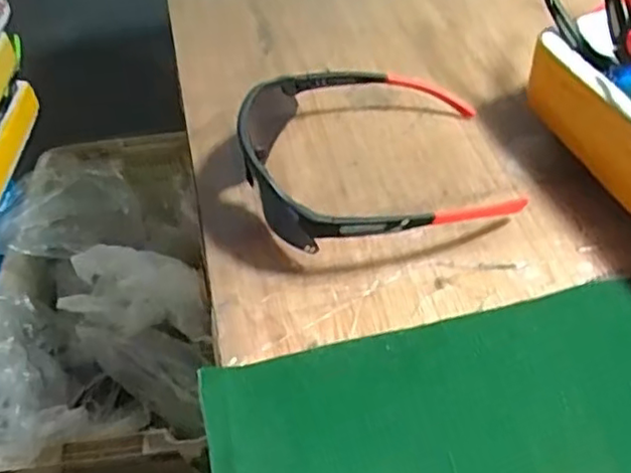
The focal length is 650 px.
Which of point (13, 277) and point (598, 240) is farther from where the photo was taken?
point (13, 277)

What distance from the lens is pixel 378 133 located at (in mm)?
483

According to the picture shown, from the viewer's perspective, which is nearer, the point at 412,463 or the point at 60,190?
the point at 412,463

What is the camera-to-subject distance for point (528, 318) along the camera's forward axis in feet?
1.187

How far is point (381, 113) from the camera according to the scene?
501mm

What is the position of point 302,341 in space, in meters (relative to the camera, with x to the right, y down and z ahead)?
(-0.007, 0.059, 0.370)

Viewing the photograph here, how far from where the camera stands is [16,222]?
3.324 ft

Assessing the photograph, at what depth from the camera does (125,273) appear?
999 millimetres

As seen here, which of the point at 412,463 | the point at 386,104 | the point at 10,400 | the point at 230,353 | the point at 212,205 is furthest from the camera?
the point at 10,400

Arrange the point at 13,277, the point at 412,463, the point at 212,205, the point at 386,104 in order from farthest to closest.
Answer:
1. the point at 13,277
2. the point at 386,104
3. the point at 212,205
4. the point at 412,463

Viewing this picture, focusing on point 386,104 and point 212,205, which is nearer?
point 212,205

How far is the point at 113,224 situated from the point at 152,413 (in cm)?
31.4

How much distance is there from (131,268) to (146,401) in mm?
202

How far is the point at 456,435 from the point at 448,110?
26.6 centimetres

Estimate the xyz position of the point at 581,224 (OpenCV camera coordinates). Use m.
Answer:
(0.168, -0.007, 0.405)

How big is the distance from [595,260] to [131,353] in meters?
0.726

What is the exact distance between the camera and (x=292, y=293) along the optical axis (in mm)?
393

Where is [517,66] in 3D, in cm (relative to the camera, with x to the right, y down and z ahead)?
(16.2, -13.6, 51.4)

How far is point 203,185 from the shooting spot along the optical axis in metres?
0.461

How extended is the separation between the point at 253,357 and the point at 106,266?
69.8cm

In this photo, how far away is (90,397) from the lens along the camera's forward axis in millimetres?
976

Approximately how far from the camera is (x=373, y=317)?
0.377 m
